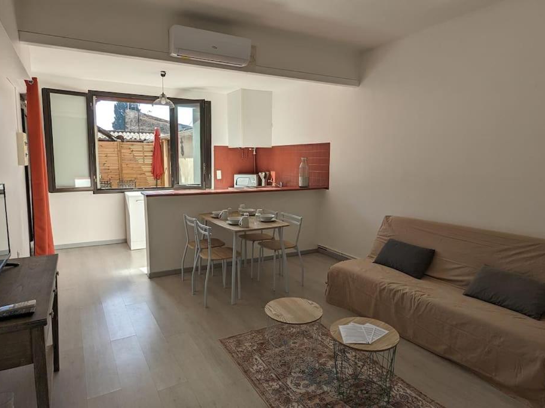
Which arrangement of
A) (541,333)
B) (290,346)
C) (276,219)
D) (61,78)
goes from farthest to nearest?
(61,78) → (276,219) → (290,346) → (541,333)

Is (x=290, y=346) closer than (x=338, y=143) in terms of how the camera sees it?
Yes

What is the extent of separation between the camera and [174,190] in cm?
581

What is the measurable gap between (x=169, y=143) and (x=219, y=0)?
3.61m

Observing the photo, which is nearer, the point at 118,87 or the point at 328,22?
the point at 328,22

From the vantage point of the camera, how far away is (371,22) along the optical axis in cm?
323

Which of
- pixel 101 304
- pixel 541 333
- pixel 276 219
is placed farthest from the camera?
pixel 276 219

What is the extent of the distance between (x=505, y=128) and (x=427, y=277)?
4.53 feet

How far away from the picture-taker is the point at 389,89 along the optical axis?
3.82 metres

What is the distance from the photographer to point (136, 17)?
2.85m

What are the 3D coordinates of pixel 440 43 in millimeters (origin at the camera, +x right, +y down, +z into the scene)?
(1560, -1502, 3273)

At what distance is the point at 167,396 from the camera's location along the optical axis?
2.00 meters

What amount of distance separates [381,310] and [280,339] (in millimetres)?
872

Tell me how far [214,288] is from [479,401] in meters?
2.43

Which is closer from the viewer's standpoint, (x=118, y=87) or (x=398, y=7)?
(x=398, y=7)

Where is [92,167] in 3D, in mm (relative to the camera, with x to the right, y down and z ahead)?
(-2778, -562, 5215)

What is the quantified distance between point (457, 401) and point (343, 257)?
8.54 feet

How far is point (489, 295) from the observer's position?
250cm

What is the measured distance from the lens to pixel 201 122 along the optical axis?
597cm

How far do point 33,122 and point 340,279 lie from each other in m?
3.63

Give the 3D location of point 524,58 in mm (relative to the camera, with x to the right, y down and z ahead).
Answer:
(1915, -1107, 2693)

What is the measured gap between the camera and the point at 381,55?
389cm

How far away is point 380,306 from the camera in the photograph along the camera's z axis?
2845mm
